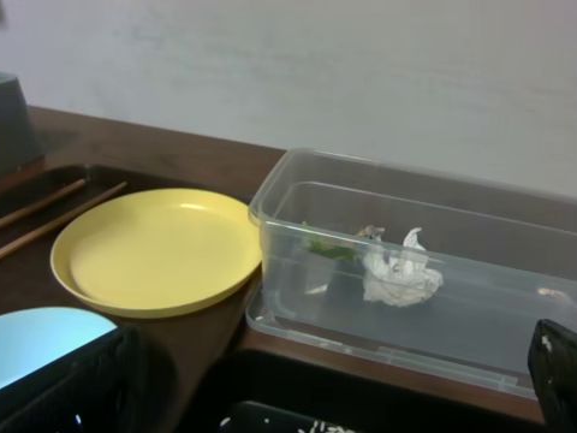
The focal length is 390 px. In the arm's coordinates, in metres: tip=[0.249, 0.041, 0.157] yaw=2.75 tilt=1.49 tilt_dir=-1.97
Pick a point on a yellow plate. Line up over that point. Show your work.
Yellow plate: pixel (155, 254)
Spot straight below the gripper: below the picture
Offset right in the picture ≈ -0.153 m
Offset up in the picture ≈ 0.234 m
Picture right, in the arm's axes = (cos(yaw), sin(yaw)) = (cos(2.75), sin(2.75)) = (-0.924, 0.382)
Picture up, in the arm's axes = (-sin(yaw), cos(yaw)) = (-0.382, -0.924)
Move = offset right × picture right + offset up × picture up = -0.153 × (-0.924, 0.382) + 0.234 × (-0.382, -0.924) = (0.052, -0.275) m
Target = tip + move = (0.249, 0.041) + (0.052, -0.275) = (0.301, -0.234) m
Distance to move = √(0.052² + (-0.275)²) = 0.280 m
Lined up before moving (within 0.02 m)? 0.280 ≥ 0.02, so no
